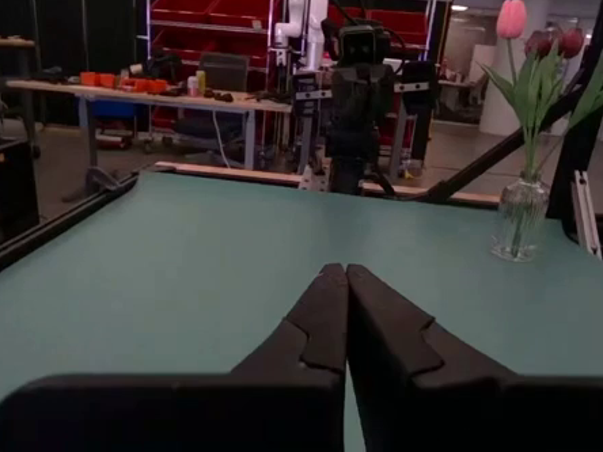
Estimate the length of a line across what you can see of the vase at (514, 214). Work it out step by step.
Actual size: about 5.6 cm
Edge pixels: (499, 211), (541, 221)
Size in pixels = sqrt((541 - 499)^2 + (221 - 211)^2) = 43 px
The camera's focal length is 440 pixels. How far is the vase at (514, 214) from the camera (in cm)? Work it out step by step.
Distance = focal length * actual size / size in pixels = 440 * 5.6 / 43 = 57.3 cm
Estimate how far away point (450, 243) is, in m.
0.626
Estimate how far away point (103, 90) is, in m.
2.882
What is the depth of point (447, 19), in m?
4.620
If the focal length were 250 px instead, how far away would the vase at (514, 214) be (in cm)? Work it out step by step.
Distance = focal length * actual size / size in pixels = 250 * 5.6 / 43 = 32.6 cm
